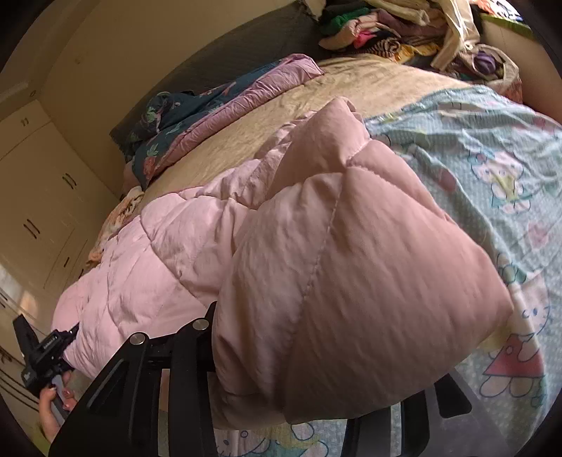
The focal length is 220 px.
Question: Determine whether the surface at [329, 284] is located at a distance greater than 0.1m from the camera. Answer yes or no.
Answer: No.

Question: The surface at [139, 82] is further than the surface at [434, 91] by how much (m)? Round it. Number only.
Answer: 1.08

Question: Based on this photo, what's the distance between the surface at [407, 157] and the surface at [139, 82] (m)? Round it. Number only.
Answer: 2.34

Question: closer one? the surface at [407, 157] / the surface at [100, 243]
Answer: surface at [407, 157]

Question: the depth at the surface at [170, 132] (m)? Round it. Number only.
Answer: 1.02

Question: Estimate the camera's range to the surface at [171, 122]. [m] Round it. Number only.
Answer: 1.11

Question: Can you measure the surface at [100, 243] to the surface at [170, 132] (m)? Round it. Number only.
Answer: 0.72

